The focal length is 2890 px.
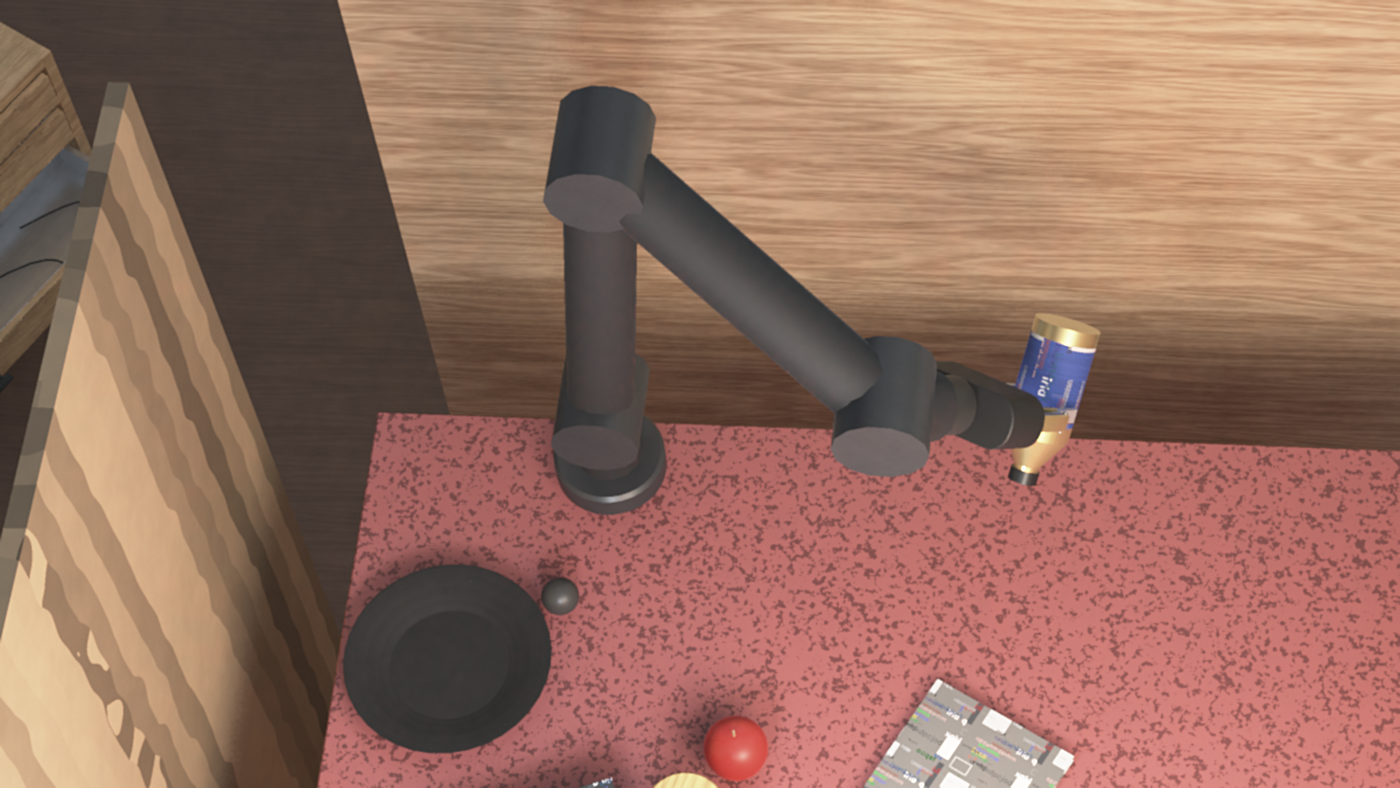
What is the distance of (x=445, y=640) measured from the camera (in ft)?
9.775

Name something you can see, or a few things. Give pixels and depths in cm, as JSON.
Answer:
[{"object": "plate", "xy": [447, 659], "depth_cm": 296.8}, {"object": "bottle", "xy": [1052, 383], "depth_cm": 282.9}]

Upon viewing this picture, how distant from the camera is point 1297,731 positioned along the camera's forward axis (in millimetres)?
2869

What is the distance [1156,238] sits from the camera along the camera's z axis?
3158 mm

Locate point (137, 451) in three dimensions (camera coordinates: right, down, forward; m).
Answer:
(-0.534, 0.055, 2.741)

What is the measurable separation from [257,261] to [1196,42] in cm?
184.6

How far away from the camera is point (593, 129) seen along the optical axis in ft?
8.383

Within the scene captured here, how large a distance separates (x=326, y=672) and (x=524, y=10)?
1.030m

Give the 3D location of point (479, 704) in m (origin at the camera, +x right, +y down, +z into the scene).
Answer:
(-0.224, 0.316, 2.939)

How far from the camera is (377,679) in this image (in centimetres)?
295.6

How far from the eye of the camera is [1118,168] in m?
3.053

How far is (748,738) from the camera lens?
2842 millimetres

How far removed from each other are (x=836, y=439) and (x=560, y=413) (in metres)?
0.414

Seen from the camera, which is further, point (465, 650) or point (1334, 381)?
point (1334, 381)

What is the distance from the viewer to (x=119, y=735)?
2717 mm

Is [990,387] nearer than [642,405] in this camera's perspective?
Yes

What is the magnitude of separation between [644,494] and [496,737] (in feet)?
1.018

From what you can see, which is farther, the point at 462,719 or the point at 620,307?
the point at 462,719
